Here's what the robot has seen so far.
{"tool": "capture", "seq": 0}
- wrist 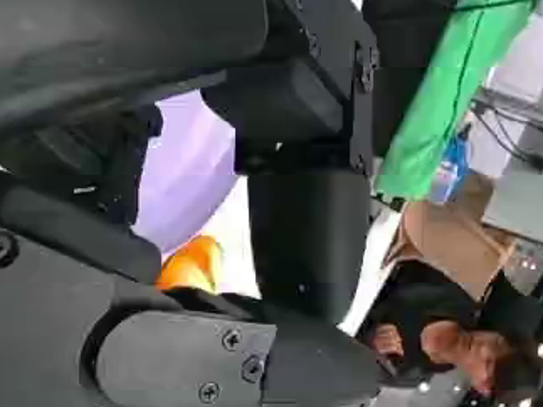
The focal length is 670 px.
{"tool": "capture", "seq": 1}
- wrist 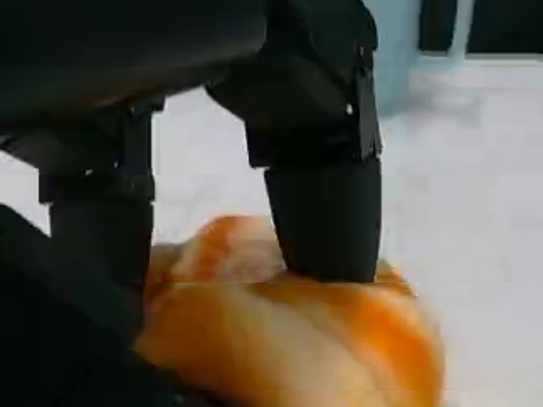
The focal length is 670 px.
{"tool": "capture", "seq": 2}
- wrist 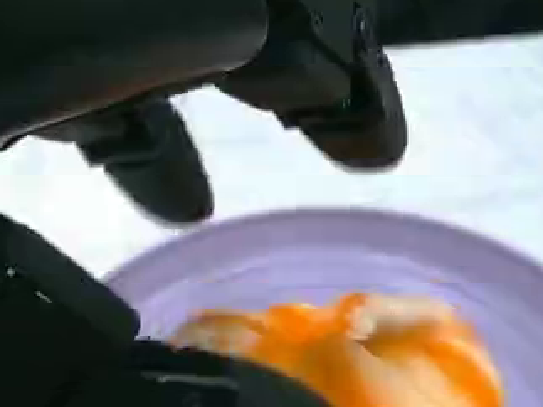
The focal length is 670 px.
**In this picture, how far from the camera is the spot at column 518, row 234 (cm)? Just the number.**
31.6

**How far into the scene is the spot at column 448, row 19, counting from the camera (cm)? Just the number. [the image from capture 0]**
82.9

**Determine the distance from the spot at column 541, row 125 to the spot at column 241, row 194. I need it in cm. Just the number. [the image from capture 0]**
107.8

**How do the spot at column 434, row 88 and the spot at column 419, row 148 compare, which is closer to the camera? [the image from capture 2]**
spot at column 419, row 148

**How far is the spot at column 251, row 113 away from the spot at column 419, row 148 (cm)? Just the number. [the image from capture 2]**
11.6

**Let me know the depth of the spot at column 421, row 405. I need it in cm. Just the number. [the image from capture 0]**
545.8

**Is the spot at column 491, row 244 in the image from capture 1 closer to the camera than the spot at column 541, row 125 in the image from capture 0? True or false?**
True.

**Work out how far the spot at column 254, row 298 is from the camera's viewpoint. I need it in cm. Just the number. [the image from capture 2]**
26.3

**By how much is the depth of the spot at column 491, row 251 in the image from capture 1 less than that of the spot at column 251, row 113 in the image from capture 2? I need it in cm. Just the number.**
19.9

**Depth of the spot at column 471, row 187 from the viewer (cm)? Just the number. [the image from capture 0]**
140.6

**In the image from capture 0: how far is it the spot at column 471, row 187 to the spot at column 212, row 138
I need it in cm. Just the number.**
106.2

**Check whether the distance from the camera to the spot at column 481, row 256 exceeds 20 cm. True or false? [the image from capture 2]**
True.

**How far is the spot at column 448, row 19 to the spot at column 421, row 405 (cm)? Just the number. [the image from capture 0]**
512.1

